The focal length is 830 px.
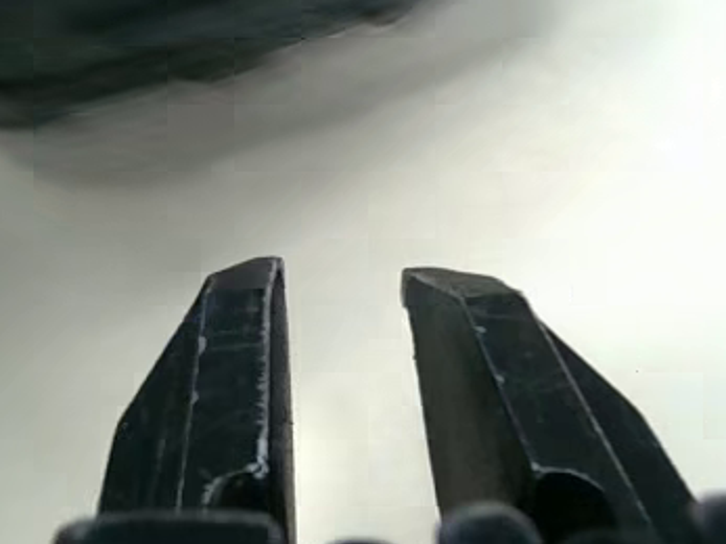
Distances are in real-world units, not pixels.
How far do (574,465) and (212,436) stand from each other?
1.13 inches

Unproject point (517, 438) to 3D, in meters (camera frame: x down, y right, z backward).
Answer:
(0.013, 0.012, -0.068)

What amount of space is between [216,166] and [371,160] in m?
0.035

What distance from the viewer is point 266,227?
17.5 centimetres

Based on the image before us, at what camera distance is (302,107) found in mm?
185

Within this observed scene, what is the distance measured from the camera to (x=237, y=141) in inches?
7.06

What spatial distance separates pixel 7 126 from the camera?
0.545 feet

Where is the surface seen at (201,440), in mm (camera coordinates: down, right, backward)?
(13, -13, -65)

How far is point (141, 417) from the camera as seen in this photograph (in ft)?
0.222

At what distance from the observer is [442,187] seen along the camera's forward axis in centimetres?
19.0

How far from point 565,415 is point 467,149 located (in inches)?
5.14

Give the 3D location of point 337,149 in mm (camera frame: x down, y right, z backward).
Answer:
(-27, -6, -185)

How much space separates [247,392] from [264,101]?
12.3cm

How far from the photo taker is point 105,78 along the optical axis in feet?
0.522

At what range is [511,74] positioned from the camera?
204mm

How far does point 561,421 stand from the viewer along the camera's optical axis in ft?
0.229

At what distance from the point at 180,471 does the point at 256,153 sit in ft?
0.408
